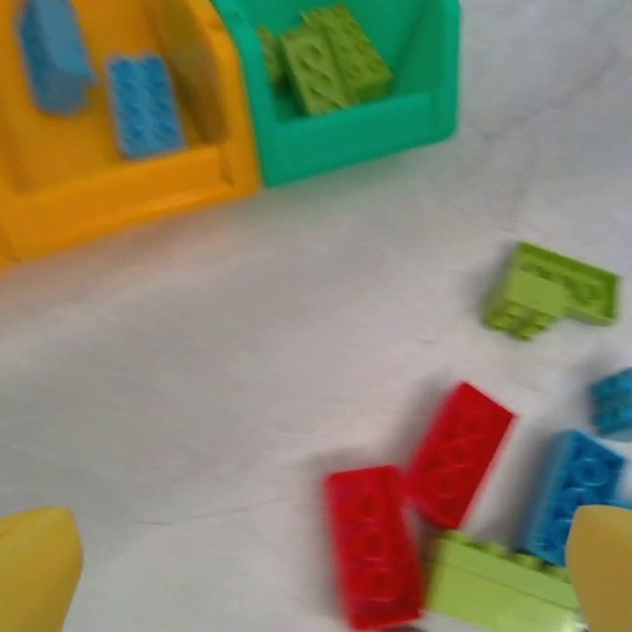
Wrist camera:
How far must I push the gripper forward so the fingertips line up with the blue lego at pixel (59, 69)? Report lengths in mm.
234
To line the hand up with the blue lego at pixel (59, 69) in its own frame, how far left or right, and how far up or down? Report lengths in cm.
left 13.2 and up 7.3
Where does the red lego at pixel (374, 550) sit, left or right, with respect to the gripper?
right
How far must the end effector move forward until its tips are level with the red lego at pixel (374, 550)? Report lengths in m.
0.098
